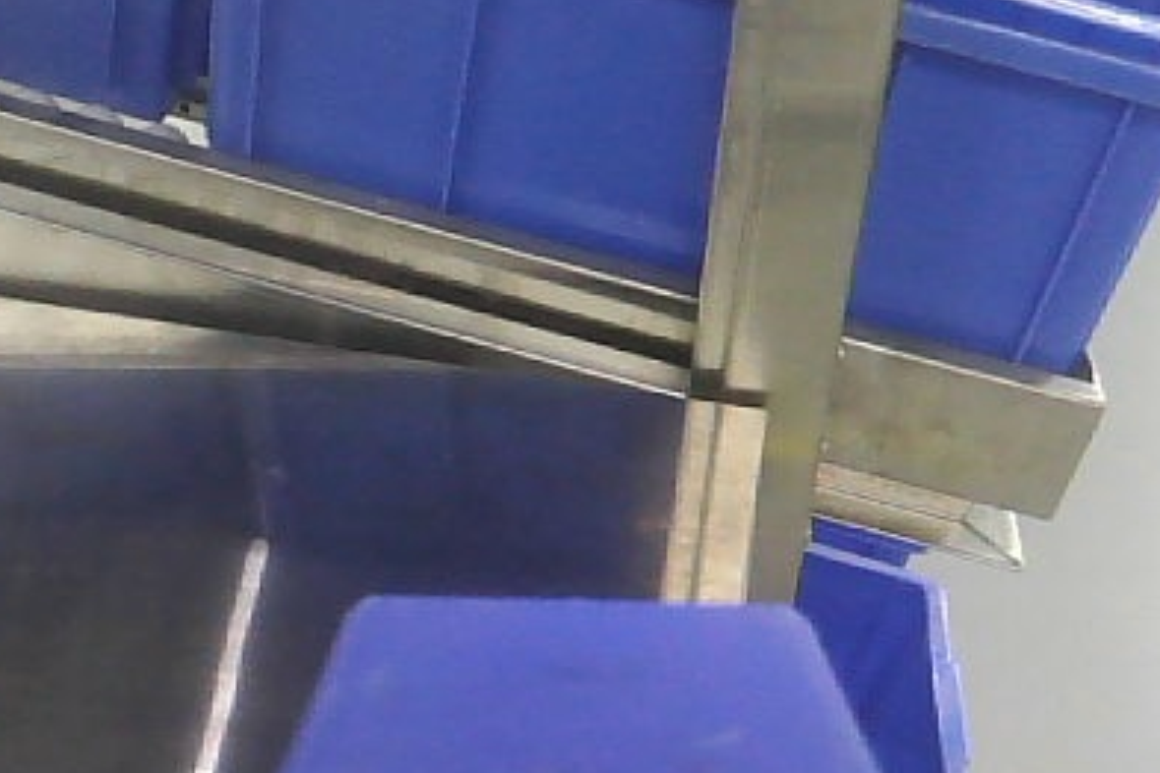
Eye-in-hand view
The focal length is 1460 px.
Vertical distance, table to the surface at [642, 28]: 5.5 inches
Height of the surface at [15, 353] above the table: 0.0 inches
